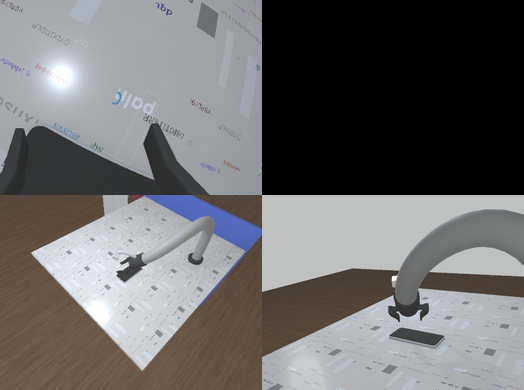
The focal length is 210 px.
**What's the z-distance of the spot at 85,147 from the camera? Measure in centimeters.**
roughly 13.1cm

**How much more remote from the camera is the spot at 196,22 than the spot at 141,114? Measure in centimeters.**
roughly 3.2cm

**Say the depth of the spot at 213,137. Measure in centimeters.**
roughly 17.3cm

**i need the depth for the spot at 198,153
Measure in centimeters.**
roughly 16.6cm

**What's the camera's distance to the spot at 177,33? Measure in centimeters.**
roughly 17.6cm

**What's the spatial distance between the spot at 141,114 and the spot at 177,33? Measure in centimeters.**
roughly 7.9cm

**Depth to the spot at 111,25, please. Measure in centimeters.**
roughly 15.7cm

